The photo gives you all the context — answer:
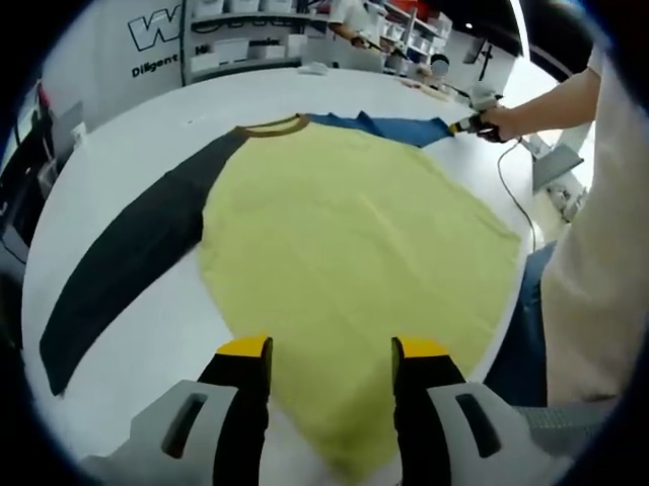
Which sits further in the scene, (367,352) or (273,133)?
(273,133)

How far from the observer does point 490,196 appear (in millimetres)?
305

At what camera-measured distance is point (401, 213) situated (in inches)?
9.00

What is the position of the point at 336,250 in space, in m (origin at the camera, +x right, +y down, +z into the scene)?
(0.007, 0.007, 0.186)

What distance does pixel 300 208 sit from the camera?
0.687 ft

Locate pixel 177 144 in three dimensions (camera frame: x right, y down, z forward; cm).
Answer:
(-25.5, -16.7, 27.0)

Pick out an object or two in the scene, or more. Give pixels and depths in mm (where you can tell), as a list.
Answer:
- white table (152,334)
- cable (509,192)
- blue sleeve (395,127): 404 mm

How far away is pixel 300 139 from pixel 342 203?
0.476 feet

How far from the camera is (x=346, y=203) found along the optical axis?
22.3 cm

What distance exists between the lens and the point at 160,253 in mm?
153

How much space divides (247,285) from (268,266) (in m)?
0.02

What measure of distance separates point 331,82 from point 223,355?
0.85 m

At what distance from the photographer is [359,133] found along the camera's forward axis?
336mm

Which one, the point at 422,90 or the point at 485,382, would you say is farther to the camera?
the point at 422,90

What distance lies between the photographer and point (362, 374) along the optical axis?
0.13m

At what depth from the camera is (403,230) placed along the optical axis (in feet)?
0.70

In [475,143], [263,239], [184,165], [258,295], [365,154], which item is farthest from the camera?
[475,143]

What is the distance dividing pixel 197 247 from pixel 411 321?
193 millimetres
